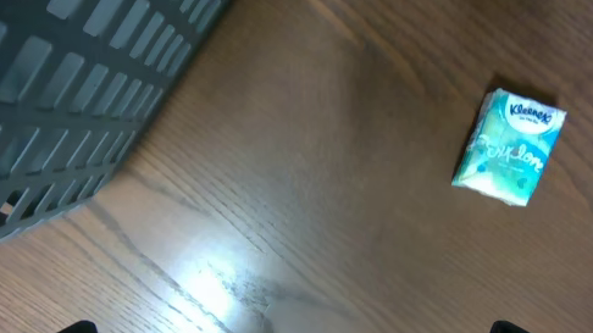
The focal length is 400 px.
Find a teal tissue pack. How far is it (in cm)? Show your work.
Location: (520, 123)
Endpoints: (491, 195), (528, 99)
Size in the image = √((528 − 491)² + (195 − 99)²) = 103 px
True size ≈ 7.3 cm
Distance from the camera = focal length × true size ÷ size in the image = 400 × 7.3 ÷ 103 = 28.3 cm
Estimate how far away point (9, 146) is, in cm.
16.7
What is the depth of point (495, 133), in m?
0.284
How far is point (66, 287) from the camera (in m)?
0.348
